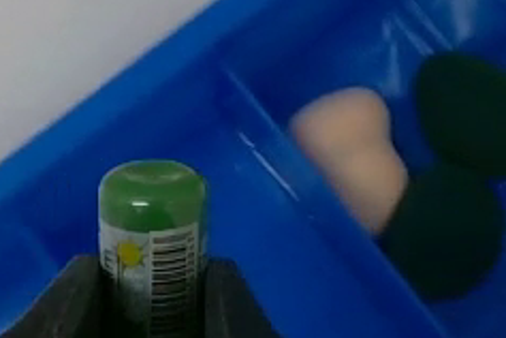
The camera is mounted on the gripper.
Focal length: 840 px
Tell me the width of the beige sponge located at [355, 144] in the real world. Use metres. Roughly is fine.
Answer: 0.03 metres.
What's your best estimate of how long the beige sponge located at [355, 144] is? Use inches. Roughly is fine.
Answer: 2 inches.
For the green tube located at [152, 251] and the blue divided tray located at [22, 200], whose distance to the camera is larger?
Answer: The blue divided tray.
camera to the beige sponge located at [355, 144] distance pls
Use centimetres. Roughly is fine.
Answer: 29 centimetres.
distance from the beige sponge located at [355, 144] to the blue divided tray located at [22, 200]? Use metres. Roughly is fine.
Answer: 0.11 metres.
